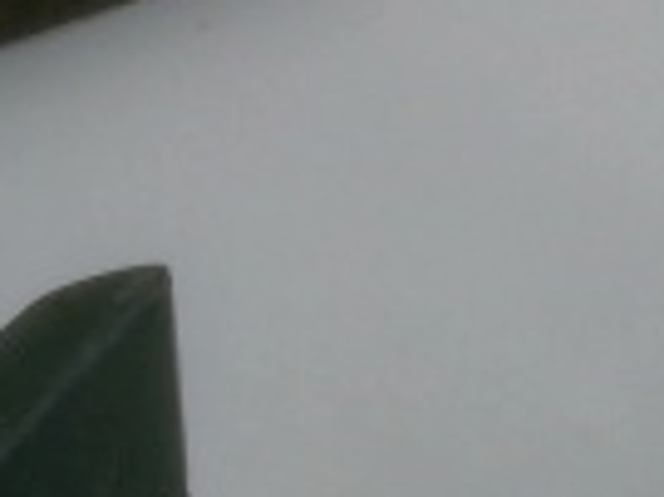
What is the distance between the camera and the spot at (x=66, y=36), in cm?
40.5 cm
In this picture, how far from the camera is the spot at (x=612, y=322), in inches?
10.5 in
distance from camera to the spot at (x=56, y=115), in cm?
36.5 cm
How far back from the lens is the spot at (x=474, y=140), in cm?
33.4 cm
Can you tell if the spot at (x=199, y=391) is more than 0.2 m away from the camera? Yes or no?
Yes
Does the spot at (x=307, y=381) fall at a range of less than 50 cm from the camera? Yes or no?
Yes
